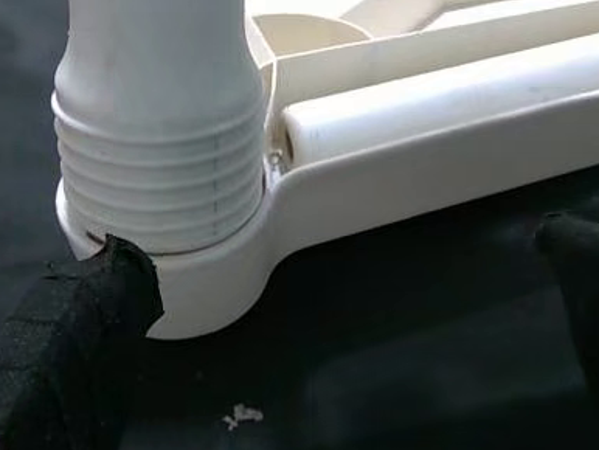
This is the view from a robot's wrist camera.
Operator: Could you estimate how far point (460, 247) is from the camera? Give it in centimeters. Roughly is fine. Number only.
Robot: 20
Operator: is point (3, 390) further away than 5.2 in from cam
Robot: No.
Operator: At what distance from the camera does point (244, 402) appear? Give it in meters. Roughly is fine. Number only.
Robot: 0.17
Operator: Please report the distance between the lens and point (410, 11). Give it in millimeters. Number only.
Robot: 257
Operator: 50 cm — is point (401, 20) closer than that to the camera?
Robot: Yes.
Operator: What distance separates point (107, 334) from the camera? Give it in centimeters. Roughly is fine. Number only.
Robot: 8
